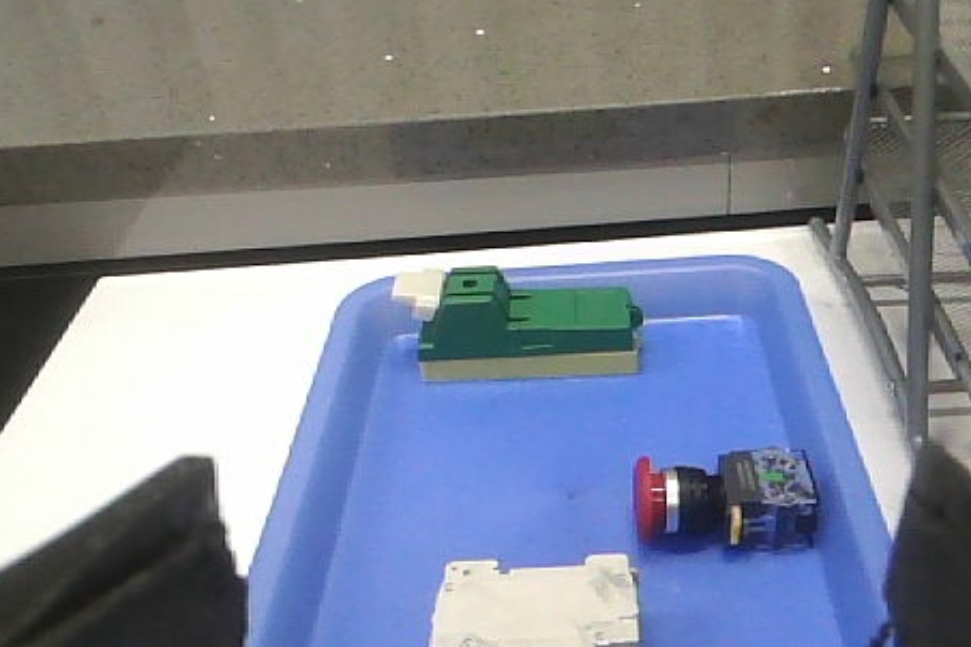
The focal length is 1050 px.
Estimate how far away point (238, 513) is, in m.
0.50
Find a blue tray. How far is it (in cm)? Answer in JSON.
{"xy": [410, 474], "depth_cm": 51.4}
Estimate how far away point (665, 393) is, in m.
0.55
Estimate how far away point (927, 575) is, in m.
0.10
